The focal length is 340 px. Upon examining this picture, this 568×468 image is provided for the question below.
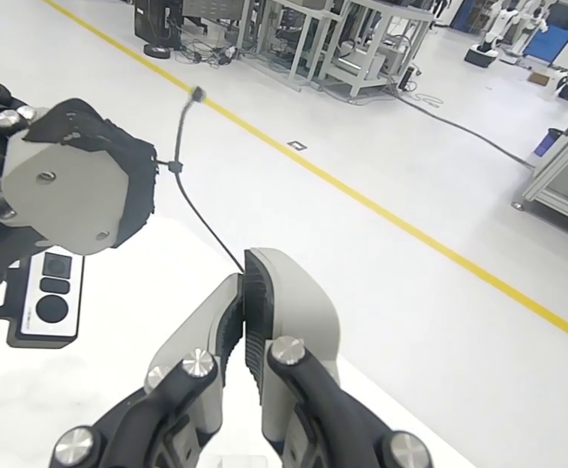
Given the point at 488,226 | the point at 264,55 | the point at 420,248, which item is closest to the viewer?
the point at 420,248

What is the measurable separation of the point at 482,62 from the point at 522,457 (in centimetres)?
595.8

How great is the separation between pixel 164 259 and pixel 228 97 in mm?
2788

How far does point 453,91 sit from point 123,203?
539.4cm

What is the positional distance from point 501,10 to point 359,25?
3.12m

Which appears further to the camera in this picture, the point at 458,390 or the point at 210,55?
the point at 210,55

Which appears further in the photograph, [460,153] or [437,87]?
[437,87]

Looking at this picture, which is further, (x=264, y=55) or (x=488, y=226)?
(x=264, y=55)

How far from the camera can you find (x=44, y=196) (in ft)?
0.35

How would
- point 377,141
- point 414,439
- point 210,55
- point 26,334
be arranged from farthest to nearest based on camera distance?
point 210,55 → point 377,141 → point 26,334 → point 414,439

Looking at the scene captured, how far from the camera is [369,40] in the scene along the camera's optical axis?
12.244ft

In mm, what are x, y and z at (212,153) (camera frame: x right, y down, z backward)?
(-485, -508, -2201)

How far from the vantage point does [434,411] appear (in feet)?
4.18

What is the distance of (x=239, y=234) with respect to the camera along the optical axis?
1688 mm

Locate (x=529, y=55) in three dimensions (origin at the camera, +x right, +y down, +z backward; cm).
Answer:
(357.4, -260.0, -585.6)

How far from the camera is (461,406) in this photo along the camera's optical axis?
1326 mm

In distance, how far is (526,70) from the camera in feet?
19.33

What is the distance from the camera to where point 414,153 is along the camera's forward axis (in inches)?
123.29

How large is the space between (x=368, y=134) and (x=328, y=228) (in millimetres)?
1564

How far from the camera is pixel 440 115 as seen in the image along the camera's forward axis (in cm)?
405.7

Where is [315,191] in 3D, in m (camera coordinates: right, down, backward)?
(0.181, -0.256, -2.224)

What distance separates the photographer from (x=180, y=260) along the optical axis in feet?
1.60

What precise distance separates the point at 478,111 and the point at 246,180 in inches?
140.32
